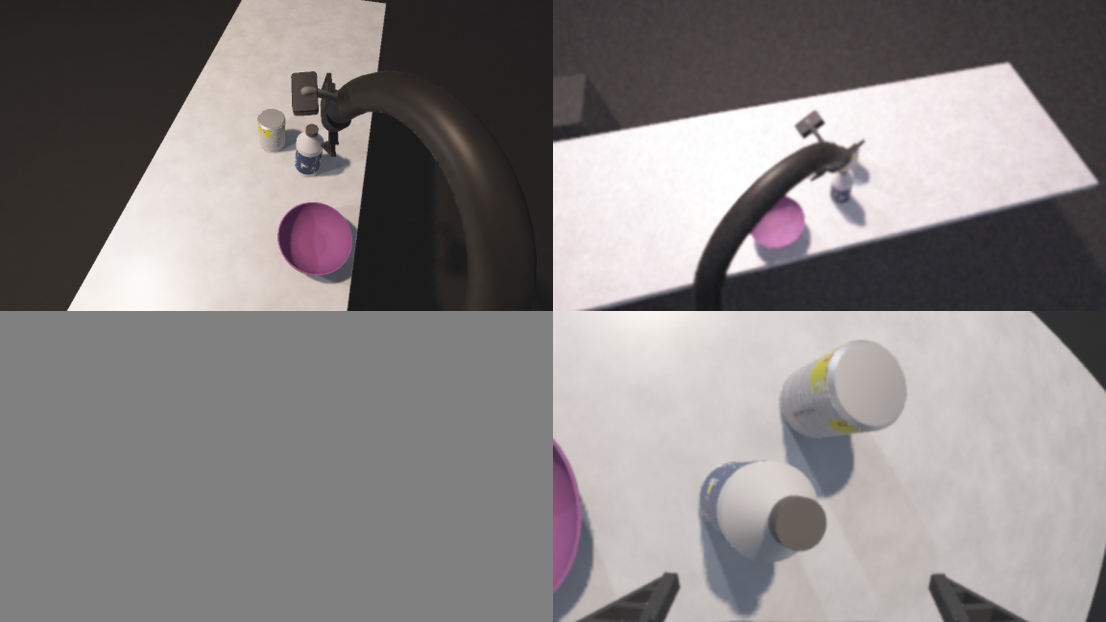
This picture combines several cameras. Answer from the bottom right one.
Q: how far left right up down to get on the can seen at x=845, y=392
Answer in a sentence.
A: To line the gripper up with the can seen at x=845, y=392, it should move 30 millimetres right and 55 millimetres up.
Q: How much more forward travel do the fingers need to be level with the bottle seen at x=755, y=510? Answer in a sentence.
A: The remaining forward travel before the fingers are even with the bottle seen at x=755, y=510 is 83 millimetres.
Q: need to line the fingers up with the bottle seen at x=755, y=510, which way, left or right? Answer in a sentence.
A: The lateral correction needed for the bottle seen at x=755, y=510 is to the left.
Q: tcp to the can seen at x=845, y=392 along the approach axis, how far
Answer in a sentence.
A: The approach depth from the fingertips to the can seen at x=845, y=392 is about 163 millimetres.
